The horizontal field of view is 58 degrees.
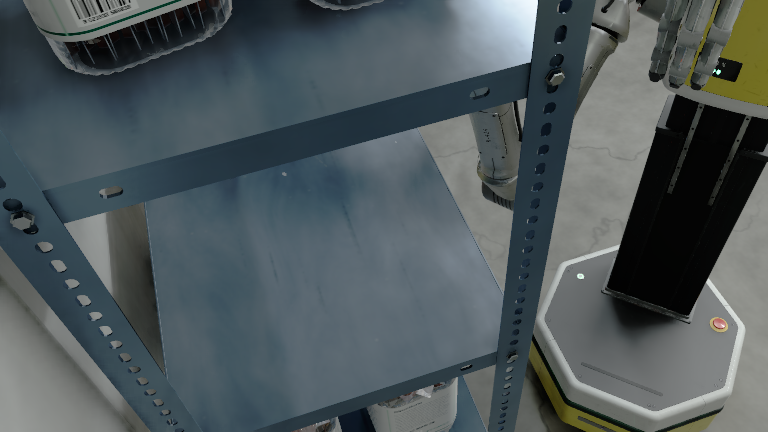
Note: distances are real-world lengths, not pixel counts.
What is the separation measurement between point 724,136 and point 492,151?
0.724m

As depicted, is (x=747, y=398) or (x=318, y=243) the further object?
(x=747, y=398)

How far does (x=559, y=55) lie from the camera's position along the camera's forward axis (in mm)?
478

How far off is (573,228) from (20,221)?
2.259 metres

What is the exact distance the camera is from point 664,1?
1101mm

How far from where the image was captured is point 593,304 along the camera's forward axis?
2.002 m

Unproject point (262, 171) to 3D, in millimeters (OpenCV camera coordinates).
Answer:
(-171, -63, 986)

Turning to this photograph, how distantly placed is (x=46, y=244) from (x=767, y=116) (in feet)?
3.626

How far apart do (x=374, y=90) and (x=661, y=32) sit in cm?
30.8

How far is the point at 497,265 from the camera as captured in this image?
2421mm

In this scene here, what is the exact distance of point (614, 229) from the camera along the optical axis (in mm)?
2486

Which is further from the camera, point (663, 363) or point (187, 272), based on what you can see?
point (663, 363)

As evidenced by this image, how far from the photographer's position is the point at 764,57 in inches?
43.14

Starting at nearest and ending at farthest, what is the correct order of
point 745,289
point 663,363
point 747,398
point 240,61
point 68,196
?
1. point 68,196
2. point 240,61
3. point 663,363
4. point 747,398
5. point 745,289

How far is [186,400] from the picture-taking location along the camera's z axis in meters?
0.770

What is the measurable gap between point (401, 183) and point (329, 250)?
14.4cm

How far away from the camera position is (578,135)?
279.5 centimetres

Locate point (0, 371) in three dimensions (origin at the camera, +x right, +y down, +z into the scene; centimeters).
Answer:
(-23.8, 9.6, 43.3)

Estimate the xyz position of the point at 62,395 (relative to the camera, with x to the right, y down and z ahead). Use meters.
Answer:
(-0.240, 0.134, 0.522)

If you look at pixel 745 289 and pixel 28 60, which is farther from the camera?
pixel 745 289

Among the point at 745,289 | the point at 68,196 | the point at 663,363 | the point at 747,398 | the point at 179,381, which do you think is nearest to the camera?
the point at 68,196

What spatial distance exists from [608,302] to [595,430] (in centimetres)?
36.0

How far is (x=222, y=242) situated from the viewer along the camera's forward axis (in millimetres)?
909
